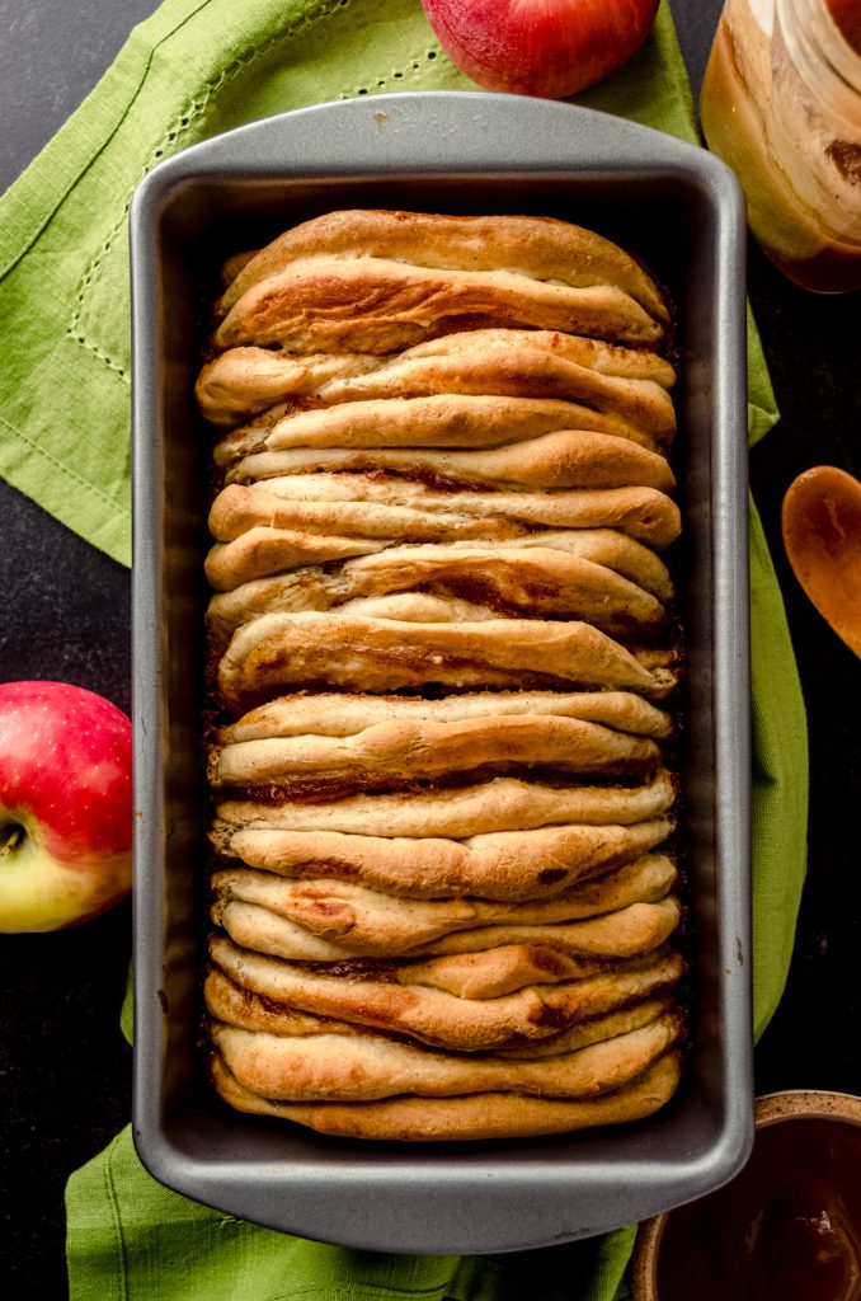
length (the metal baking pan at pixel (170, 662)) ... 10.5 inches
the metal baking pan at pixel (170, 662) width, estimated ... 5.5 inches
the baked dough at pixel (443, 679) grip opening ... 4.1 inches
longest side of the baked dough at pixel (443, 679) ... 8.2 inches
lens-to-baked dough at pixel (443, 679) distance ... 17.7 inches
